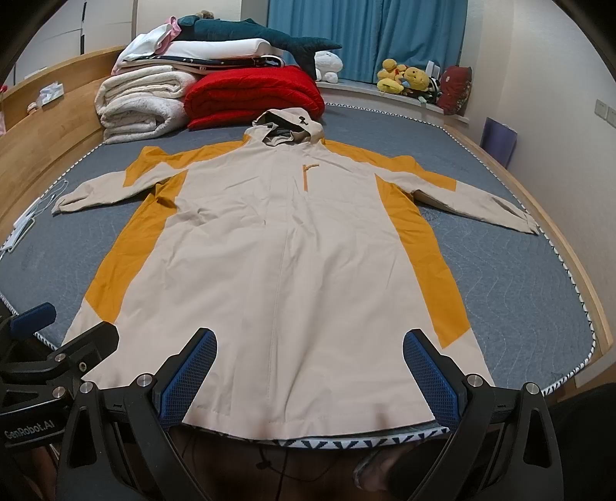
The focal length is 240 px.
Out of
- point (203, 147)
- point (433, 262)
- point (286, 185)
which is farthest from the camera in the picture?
point (203, 147)

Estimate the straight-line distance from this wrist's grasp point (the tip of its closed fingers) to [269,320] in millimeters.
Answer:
158

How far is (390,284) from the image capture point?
335mm

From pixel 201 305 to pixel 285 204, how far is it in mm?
244

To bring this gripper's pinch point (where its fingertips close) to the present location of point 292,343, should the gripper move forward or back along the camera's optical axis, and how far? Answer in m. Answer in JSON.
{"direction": "forward", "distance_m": 0.137}

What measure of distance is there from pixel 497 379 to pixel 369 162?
1.934ft

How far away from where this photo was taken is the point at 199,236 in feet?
1.16

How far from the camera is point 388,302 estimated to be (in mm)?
317

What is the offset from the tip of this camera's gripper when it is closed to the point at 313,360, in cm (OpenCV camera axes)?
(0.5, 7.8, 13.1)

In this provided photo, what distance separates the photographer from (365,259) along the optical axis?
36.1 cm

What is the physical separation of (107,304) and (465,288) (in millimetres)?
596

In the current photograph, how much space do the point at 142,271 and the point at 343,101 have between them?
1397 mm

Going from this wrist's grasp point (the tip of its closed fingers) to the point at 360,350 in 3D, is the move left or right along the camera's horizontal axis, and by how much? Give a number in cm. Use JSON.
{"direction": "right", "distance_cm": 6.2}

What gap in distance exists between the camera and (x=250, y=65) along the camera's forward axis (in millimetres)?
718

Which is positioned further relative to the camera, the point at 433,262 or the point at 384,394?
the point at 433,262

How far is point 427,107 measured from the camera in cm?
113.0

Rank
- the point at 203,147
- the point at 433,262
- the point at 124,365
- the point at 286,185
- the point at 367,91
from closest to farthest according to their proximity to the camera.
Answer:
the point at 124,365, the point at 433,262, the point at 286,185, the point at 203,147, the point at 367,91

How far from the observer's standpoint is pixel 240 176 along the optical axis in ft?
1.62

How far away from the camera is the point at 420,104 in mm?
1123

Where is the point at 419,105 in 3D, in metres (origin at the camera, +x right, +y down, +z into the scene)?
(0.688, -0.968, 1.131)

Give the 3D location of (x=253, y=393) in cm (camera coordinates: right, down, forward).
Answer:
(-6.0, 14.4, 22.7)

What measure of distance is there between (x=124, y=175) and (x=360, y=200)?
25.61 inches

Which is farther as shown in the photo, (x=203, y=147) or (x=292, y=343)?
(x=203, y=147)

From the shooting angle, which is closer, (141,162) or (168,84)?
(141,162)

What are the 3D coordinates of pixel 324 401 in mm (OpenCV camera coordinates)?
(18, 154, 229)

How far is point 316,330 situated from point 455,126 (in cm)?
164.9

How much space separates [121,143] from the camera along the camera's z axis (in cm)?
78.2
